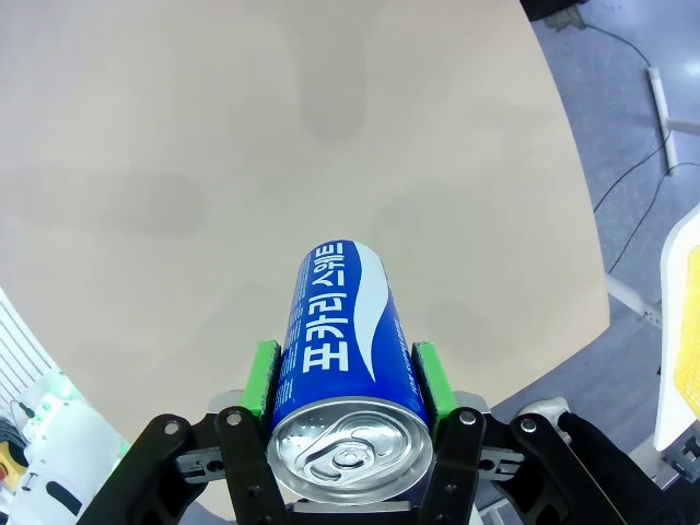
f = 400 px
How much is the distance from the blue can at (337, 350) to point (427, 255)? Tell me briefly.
Looks like 10.3 inches.

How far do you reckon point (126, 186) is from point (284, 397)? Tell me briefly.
Straight line: 11.1 inches.

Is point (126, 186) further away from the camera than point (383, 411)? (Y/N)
Y

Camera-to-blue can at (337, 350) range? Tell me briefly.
Around 4.5 inches.

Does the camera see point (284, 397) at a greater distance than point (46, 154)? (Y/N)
N

